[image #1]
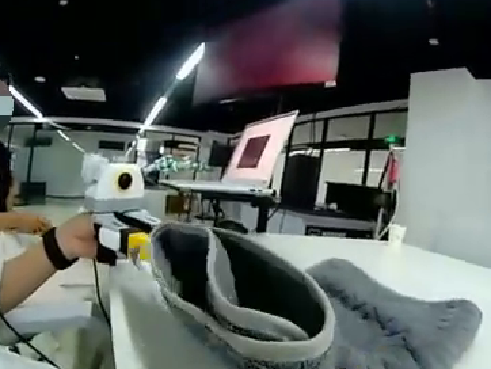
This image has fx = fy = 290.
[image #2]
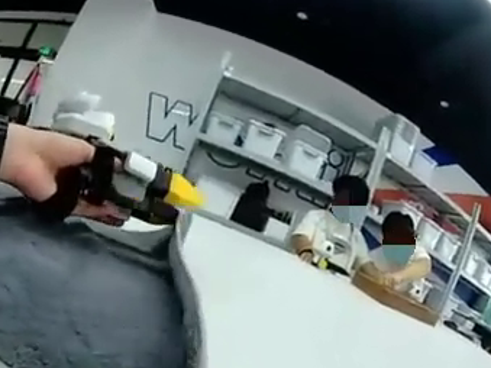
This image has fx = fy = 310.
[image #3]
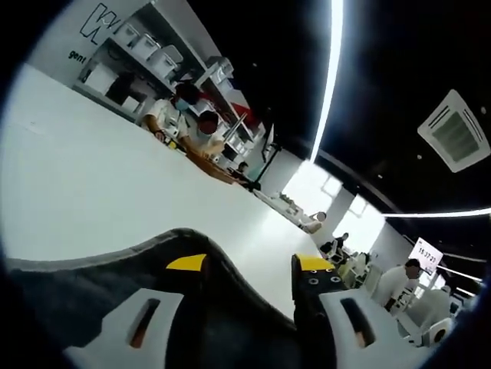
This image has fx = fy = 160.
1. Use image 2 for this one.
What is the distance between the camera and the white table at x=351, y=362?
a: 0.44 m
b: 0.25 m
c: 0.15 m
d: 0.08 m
b
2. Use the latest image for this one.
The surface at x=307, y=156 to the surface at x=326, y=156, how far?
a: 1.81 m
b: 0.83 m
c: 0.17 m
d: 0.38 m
b
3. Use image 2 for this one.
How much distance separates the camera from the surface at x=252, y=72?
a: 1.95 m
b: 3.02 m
b
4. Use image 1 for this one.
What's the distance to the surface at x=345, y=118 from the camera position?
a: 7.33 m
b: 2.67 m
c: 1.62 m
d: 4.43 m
d
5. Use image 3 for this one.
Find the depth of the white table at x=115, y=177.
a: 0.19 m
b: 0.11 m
a
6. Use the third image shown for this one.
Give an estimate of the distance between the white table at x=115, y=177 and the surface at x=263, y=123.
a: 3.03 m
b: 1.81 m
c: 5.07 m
c
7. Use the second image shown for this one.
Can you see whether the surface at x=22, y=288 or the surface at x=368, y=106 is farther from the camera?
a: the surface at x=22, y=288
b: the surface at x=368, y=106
b
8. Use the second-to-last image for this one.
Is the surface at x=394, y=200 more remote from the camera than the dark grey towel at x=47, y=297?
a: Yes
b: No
a
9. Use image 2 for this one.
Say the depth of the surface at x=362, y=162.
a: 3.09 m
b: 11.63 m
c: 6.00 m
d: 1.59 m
a
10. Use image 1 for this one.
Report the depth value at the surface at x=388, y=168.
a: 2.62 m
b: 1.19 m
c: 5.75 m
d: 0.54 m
a
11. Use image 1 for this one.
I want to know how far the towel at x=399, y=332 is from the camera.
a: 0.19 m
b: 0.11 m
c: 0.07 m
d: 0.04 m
a
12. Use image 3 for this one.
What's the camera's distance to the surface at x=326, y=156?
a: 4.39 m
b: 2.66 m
a
